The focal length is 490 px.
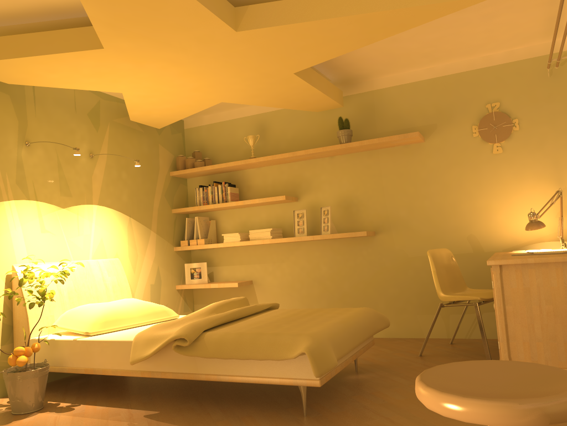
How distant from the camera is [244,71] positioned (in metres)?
3.53

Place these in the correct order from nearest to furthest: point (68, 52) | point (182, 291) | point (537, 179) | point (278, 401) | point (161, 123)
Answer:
1. point (278, 401)
2. point (68, 52)
3. point (537, 179)
4. point (161, 123)
5. point (182, 291)

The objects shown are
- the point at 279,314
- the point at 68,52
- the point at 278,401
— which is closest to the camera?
the point at 278,401

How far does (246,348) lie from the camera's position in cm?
257

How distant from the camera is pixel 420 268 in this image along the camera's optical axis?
4383mm

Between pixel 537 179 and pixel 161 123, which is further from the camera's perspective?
pixel 161 123

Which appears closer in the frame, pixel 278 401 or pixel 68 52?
pixel 278 401

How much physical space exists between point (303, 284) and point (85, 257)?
2.02 m

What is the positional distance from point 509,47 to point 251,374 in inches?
133

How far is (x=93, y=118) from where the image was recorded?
4334mm

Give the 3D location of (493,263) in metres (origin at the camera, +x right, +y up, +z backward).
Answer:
(1.18, -0.28, -2.75)

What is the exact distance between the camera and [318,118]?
15.9ft

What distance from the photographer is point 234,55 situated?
3.22 m

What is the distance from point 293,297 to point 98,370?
2.23 meters

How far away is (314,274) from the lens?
15.8 ft

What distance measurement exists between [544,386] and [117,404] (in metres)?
2.63

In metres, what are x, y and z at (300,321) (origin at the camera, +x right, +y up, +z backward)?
(0.10, -0.65, -2.95)

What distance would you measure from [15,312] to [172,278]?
183 cm

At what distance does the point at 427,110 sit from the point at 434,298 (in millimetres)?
1669

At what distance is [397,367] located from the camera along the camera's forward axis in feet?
11.1

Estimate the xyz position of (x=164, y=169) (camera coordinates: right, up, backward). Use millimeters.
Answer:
(-1248, 457, -5160)

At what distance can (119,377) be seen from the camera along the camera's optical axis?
3677 millimetres
